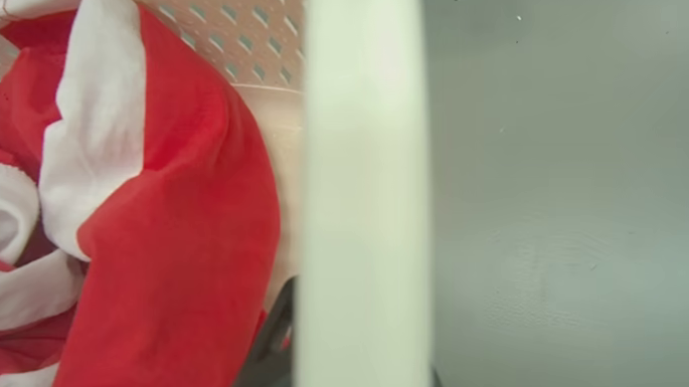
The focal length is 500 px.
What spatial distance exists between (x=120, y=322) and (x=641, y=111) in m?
0.193

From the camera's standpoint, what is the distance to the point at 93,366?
0.418ft

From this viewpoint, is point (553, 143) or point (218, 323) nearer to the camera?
point (218, 323)

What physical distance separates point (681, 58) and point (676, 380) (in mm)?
119

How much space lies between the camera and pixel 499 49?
0.673 ft

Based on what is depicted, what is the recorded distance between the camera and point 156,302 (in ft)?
0.451

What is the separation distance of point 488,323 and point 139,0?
0.546 ft

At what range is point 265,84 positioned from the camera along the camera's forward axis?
196mm

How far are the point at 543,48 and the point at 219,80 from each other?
0.407 ft

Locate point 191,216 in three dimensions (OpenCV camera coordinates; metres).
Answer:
(-0.047, 0.007, 0.152)

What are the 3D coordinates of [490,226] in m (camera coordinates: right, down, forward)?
(0.055, 0.012, 0.185)

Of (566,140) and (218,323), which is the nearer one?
(218,323)

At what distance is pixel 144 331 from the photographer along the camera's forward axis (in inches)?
5.25

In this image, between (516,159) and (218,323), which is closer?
(218,323)

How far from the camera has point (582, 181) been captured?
18.6 cm

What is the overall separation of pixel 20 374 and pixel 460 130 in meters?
0.173

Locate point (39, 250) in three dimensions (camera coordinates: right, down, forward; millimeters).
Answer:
(-101, 19, 163)

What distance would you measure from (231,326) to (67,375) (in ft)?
0.149

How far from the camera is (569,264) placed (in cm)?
17.6

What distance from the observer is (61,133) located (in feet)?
0.515

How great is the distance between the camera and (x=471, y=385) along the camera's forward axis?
169mm
